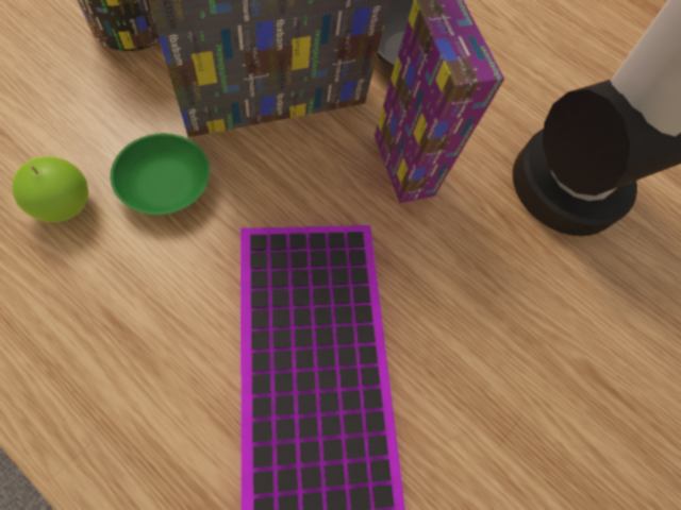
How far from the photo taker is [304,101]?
51.3 cm

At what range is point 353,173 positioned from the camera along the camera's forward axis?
512 mm

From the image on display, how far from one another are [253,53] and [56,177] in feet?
0.68

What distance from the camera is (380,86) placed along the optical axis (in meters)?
0.57

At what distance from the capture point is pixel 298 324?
1.385 ft

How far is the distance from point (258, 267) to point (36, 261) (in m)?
0.20

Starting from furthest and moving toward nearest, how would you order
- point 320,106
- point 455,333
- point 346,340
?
1. point 320,106
2. point 455,333
3. point 346,340

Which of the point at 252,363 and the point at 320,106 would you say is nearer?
the point at 252,363

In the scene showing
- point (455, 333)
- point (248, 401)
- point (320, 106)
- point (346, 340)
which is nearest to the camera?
point (248, 401)

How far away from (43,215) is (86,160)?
8.8 centimetres

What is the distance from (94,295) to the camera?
42.8 cm

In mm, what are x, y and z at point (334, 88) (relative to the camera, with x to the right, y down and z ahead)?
(-6, -181, 510)

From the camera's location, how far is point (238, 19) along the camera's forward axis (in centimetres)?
39.3

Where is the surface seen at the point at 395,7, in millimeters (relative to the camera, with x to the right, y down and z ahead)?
(69, -311, 588)

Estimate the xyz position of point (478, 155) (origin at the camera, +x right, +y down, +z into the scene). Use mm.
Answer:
(160, -115, 542)

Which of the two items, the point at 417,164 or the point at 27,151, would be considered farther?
the point at 27,151

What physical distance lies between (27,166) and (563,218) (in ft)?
1.69

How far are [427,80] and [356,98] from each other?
167 millimetres

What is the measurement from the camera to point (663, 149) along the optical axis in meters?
0.40

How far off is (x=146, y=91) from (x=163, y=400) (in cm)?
33.6

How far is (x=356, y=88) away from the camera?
0.52 meters

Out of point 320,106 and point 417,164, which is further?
point 320,106

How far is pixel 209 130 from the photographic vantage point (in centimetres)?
50.5
